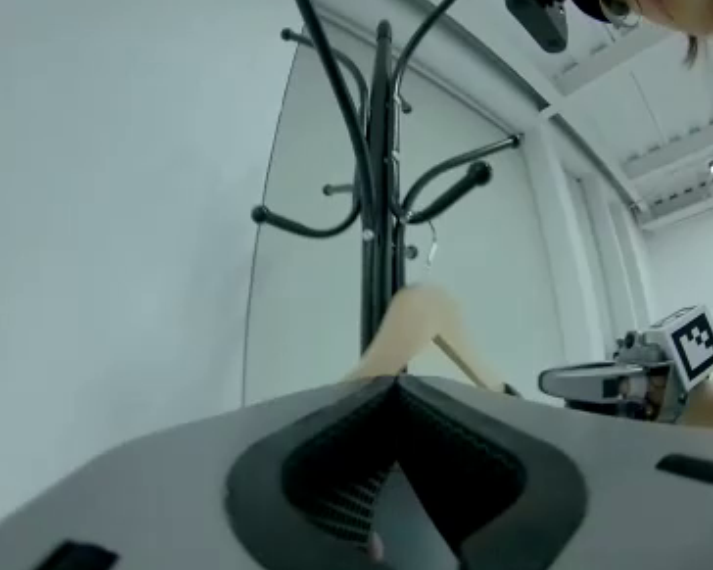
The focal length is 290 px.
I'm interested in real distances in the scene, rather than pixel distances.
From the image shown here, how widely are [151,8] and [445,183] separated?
1.24m

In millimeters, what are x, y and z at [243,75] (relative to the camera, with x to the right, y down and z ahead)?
(-305, -523, 624)

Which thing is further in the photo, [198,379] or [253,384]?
[253,384]

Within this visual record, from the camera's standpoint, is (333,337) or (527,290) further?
(527,290)

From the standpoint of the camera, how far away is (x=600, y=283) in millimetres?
1961

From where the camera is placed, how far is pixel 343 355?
831 mm

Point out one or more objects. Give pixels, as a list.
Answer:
- hanger (424, 316)

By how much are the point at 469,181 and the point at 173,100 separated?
68.9 cm

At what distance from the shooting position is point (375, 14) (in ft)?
3.38

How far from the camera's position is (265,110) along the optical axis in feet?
2.09

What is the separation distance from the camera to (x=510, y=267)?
4.377 ft

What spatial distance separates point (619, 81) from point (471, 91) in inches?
53.77

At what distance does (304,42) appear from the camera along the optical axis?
1.281ft

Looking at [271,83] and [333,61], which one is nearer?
[333,61]

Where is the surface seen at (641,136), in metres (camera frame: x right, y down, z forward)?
(2.789, -1.370, 1.879)

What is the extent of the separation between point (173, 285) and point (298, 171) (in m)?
0.51

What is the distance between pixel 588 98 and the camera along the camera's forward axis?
159.3cm

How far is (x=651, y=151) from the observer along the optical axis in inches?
81.37
